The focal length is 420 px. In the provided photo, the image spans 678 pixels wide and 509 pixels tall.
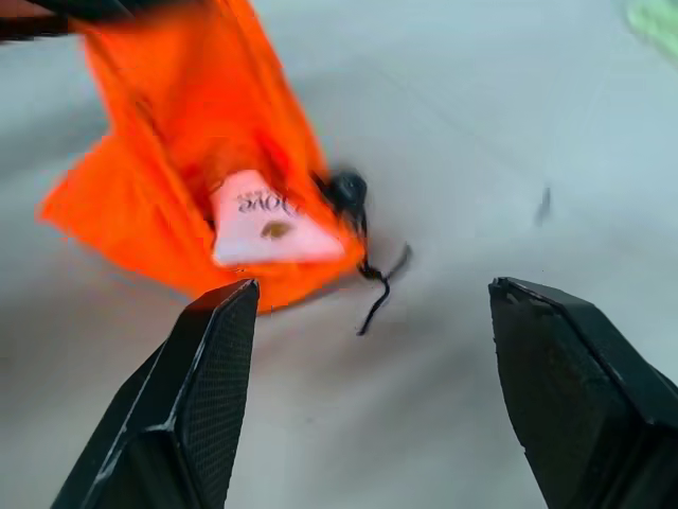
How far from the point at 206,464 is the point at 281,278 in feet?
0.36

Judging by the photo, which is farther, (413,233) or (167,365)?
(413,233)

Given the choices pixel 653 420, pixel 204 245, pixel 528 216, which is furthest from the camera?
pixel 528 216

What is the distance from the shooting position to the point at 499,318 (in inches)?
3.79

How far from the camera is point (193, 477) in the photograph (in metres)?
0.06

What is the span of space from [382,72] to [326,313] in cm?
23.3

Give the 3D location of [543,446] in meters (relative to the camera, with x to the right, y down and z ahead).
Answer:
(0.037, 0.034, 0.073)

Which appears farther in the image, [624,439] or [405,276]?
[405,276]

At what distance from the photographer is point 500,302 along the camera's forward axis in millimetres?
97

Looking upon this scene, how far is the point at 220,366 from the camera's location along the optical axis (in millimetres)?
74

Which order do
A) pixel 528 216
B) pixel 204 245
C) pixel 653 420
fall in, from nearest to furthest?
1. pixel 653 420
2. pixel 204 245
3. pixel 528 216

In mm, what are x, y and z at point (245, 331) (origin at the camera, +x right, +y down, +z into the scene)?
(-19, 17, 91)

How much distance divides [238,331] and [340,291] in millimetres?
117

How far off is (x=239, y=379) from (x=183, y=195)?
95 millimetres

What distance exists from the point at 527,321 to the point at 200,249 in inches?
4.97

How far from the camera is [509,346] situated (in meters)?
0.09

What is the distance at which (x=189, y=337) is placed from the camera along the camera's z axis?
0.232 ft

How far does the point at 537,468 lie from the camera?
7.4 centimetres

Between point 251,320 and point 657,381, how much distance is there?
0.08m

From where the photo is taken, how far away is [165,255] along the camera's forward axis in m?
0.17

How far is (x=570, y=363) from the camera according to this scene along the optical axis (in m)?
0.07

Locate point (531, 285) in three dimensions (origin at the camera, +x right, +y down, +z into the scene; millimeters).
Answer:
(42, 7, 89)

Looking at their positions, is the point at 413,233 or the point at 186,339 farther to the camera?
the point at 413,233
